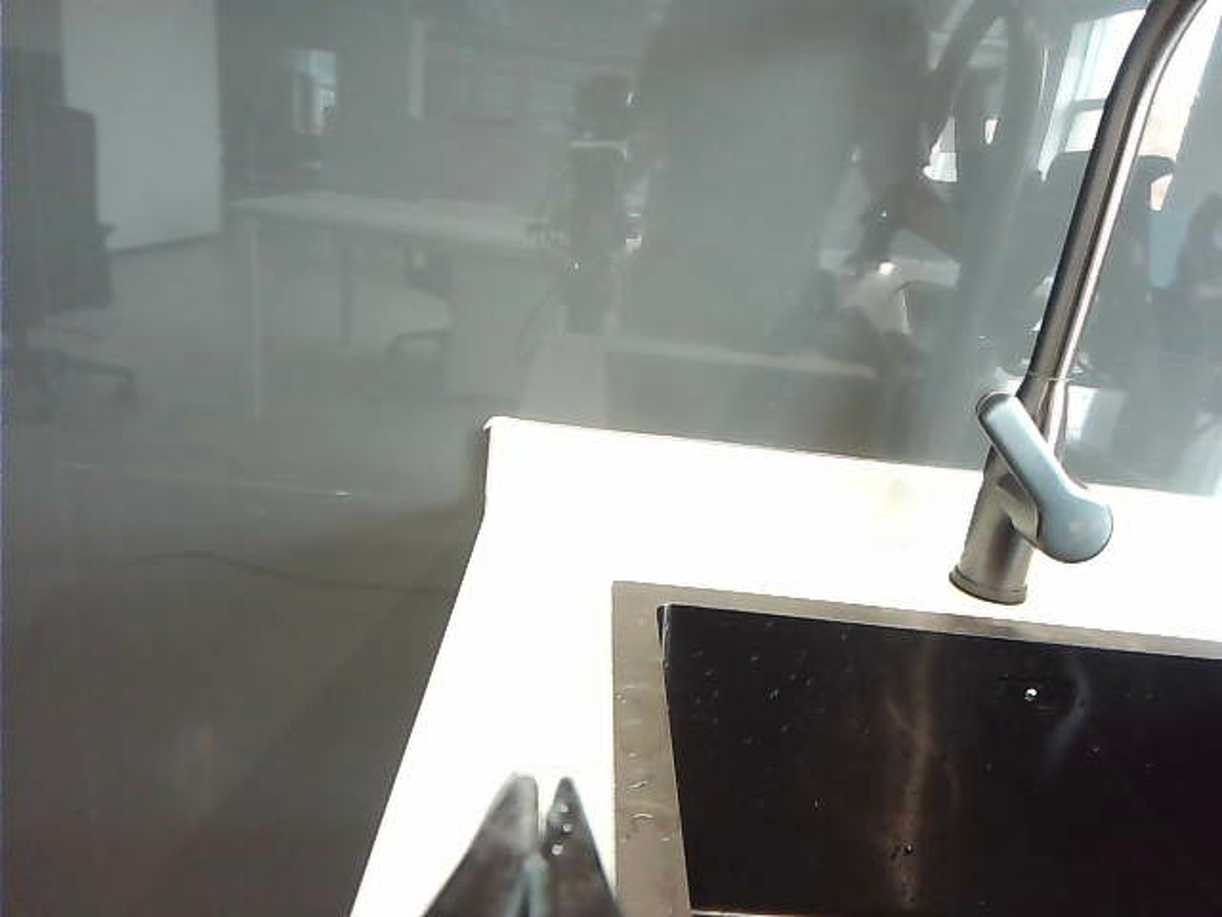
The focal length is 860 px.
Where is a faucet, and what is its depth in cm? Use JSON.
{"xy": [1033, 507], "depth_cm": 47.6}
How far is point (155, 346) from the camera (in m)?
0.565
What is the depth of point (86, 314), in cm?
55.6
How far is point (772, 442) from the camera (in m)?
0.610
